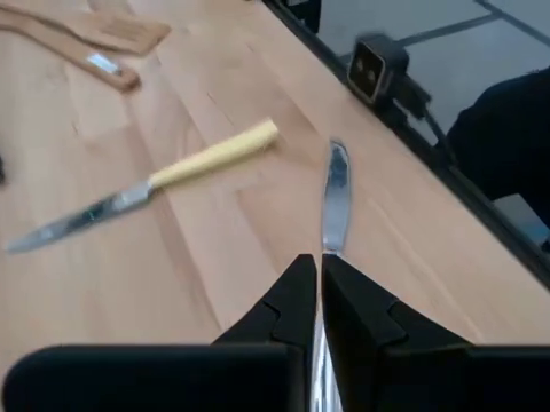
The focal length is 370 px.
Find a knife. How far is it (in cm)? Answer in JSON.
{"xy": [254, 139], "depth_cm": 30.7}
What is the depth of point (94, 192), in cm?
28.4
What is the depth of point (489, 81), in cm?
171.5
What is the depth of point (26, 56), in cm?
39.3
